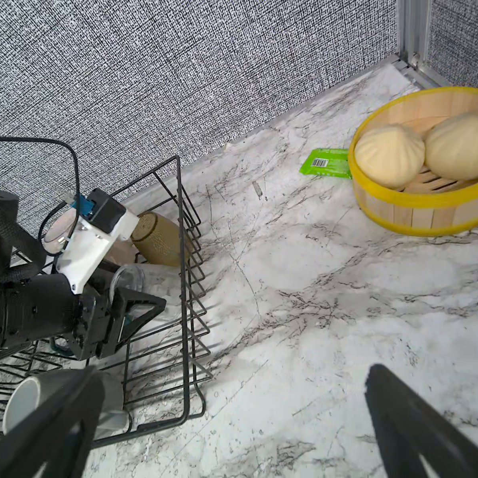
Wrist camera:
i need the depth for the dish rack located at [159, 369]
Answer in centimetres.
37.3 cm.

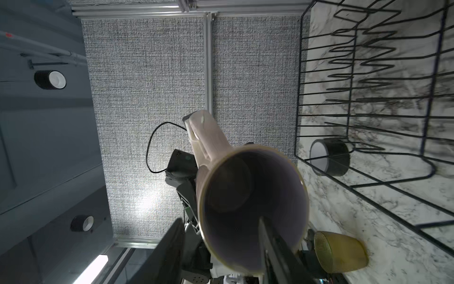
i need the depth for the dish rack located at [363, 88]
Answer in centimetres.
35.7 cm.

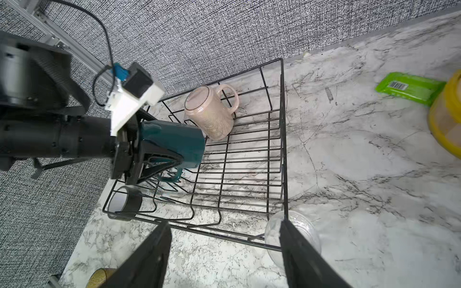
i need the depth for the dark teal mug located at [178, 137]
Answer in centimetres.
26.9 cm.

